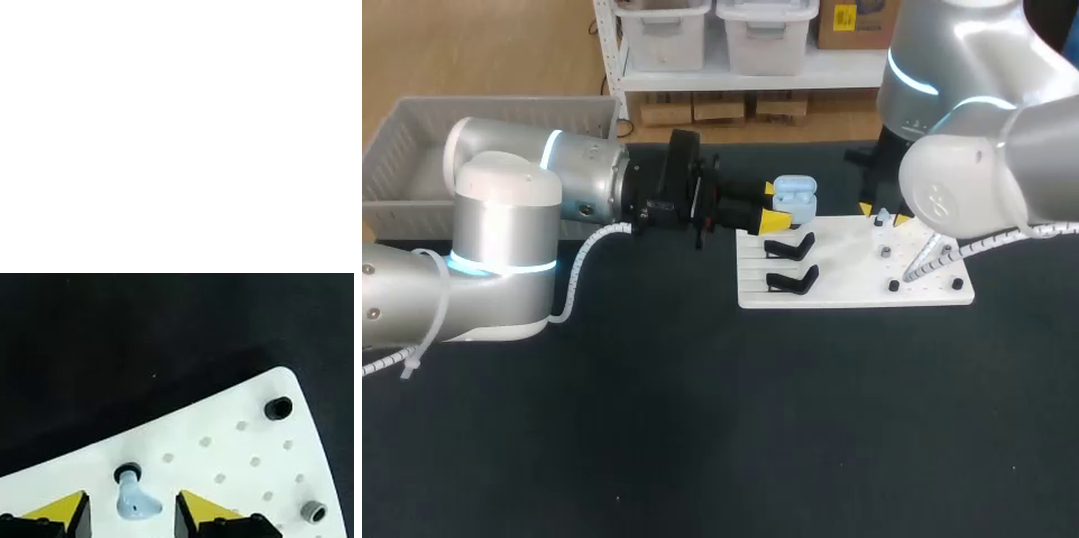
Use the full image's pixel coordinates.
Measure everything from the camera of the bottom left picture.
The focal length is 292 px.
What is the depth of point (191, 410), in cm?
14.1
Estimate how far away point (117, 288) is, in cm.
16.2
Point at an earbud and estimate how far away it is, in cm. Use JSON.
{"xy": [136, 504], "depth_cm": 10.4}
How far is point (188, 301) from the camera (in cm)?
15.8
